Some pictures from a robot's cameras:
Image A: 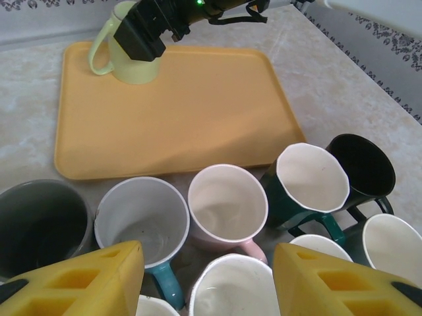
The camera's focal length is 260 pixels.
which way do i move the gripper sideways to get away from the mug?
Right.
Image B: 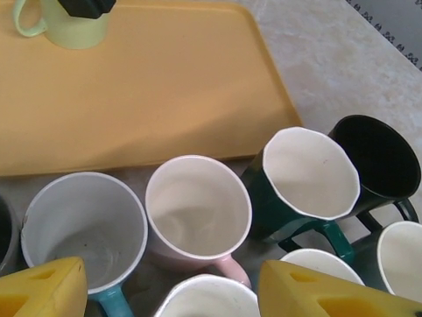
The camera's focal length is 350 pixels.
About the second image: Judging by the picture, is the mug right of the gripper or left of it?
Left.
